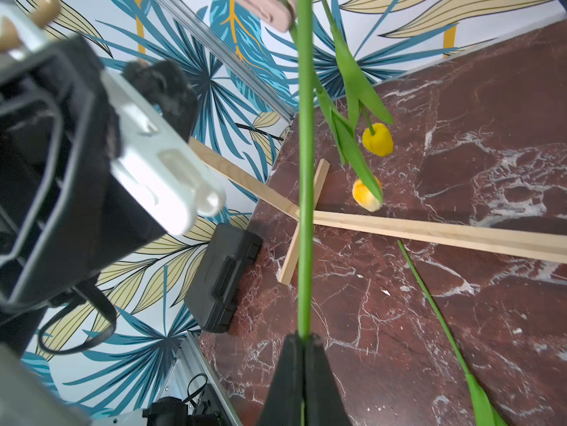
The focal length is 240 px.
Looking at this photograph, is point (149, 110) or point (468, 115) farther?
point (468, 115)

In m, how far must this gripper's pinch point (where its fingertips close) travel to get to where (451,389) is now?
0.266

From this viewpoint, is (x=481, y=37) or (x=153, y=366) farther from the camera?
(x=153, y=366)

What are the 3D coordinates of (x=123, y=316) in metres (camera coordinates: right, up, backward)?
(-0.409, -0.247, -0.647)

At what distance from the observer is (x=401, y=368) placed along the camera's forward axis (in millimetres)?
291

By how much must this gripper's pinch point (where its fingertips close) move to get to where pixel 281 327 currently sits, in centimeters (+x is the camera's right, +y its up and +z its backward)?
(-1.1, -15.7, -37.2)

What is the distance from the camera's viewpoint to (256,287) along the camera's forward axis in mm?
580

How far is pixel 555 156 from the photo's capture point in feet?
0.832

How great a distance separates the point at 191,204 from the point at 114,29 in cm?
74.2

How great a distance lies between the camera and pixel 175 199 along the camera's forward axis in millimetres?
71

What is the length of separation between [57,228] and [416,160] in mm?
435

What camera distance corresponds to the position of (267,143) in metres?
0.839

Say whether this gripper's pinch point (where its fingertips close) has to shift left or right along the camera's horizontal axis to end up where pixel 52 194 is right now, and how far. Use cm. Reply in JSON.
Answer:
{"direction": "left", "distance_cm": 7.5}

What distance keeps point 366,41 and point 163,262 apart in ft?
2.358

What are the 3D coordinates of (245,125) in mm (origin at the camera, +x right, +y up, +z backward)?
(-123, 265, -788)

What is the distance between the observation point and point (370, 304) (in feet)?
1.159

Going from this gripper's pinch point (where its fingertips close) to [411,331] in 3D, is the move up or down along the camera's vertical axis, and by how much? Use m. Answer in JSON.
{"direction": "down", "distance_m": 0.092}

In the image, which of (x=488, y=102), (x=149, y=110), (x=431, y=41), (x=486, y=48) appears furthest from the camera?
(x=431, y=41)

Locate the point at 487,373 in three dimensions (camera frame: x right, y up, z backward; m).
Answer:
(0.209, -0.153, -0.232)

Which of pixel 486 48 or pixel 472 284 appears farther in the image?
pixel 486 48

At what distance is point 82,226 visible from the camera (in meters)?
0.082

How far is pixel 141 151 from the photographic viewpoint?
71 mm

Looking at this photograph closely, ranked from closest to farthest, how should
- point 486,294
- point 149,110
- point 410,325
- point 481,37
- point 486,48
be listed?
point 149,110, point 486,294, point 410,325, point 486,48, point 481,37

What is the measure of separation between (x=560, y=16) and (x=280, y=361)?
1.812 ft

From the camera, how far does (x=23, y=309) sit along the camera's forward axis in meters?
0.088

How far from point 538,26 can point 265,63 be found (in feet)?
1.927

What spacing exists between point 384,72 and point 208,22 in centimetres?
48.2
